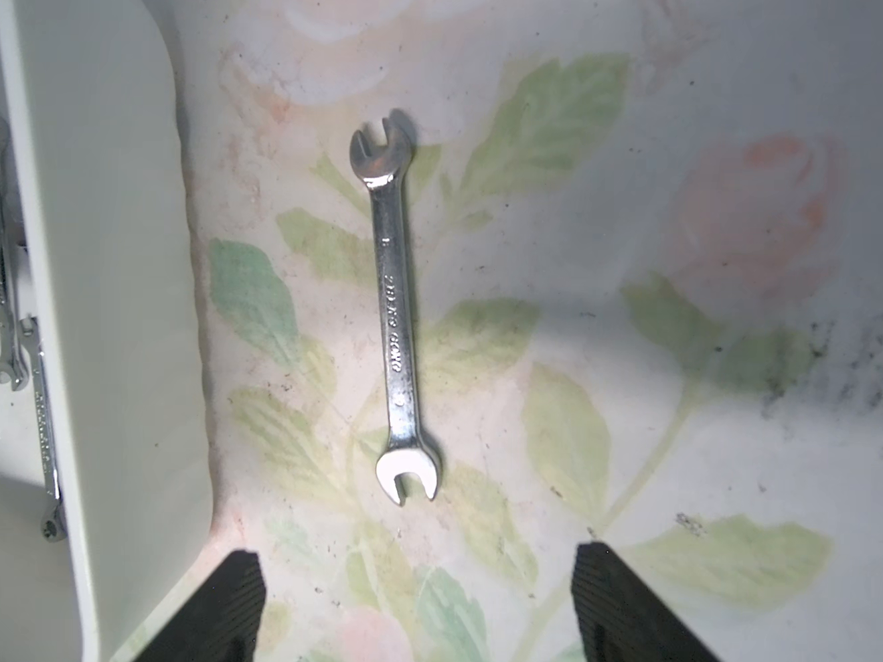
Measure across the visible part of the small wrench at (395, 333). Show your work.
True size ≈ 10.5 cm
Opposite edges: (380, 149), (408, 472)
Apparent size = √((408 - 380)² + (472 - 149)²) = 324 px
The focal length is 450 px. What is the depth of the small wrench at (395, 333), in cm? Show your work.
Distance from the camera = focal length × true size / apparent size = 450 × 10.5 / 324 = 14.6 cm
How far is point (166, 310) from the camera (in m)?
0.153
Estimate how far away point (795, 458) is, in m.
0.130
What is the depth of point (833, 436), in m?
0.127
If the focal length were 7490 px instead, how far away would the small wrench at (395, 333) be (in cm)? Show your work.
Distance from the camera = focal length × true size / apparent size = 7490 × 10.5 / 324 = 242.7 cm
